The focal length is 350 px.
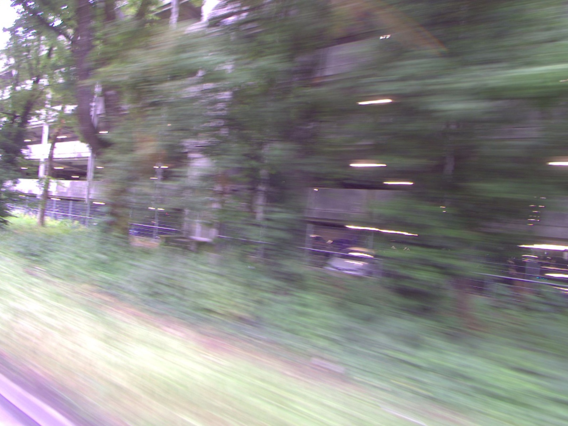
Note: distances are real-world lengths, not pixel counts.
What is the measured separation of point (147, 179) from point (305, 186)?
2633 mm

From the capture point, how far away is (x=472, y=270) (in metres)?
4.00

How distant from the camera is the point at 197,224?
201 inches

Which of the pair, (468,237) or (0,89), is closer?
(468,237)

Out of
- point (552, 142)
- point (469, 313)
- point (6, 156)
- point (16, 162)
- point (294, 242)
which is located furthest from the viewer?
point (16, 162)

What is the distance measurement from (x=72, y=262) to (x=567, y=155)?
23.6 feet

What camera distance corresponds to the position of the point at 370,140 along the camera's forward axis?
433 cm

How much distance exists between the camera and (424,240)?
15.5 ft

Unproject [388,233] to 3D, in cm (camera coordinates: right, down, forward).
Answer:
(146, 28, 498)

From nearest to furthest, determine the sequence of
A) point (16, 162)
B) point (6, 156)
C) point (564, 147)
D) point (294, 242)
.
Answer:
point (564, 147) → point (294, 242) → point (6, 156) → point (16, 162)

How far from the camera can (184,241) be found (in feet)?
25.1

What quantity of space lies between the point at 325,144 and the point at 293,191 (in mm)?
2239

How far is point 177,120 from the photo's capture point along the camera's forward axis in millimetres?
4832

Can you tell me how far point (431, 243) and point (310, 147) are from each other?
2236mm

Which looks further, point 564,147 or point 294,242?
point 294,242

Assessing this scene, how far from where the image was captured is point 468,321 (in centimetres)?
766

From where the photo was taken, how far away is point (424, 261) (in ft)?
14.7

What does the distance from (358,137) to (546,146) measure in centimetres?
220

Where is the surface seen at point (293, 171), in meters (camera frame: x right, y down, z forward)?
(0.14, -0.59, 5.31)

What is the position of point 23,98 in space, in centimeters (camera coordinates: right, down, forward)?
(-1056, -448, 1392)

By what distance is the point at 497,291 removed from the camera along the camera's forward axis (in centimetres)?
1032

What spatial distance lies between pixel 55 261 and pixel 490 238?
709cm

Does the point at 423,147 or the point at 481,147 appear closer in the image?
the point at 481,147
